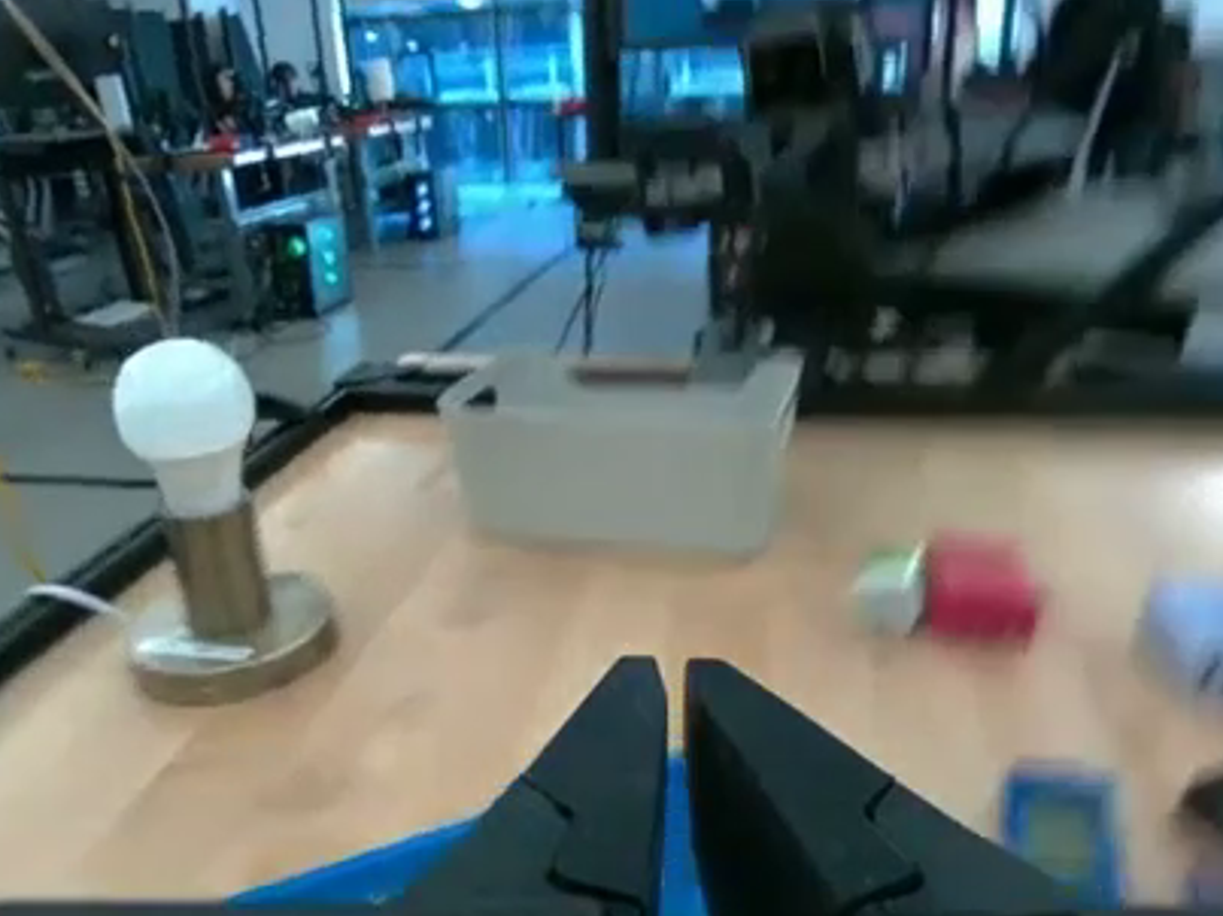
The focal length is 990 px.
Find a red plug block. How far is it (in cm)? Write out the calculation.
Pixel: (981, 589)
Edges: (927, 588), (1039, 588)
Size in the image = 1039 − 927 = 112 px
Physical size ≈ 5.0 cm
Depth = focal length × physical size ÷ size in the image = 990 × 5.0 ÷ 112 = 44.2 cm
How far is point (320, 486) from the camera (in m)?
0.678
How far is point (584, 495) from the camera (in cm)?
55.1
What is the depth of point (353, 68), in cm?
485.6
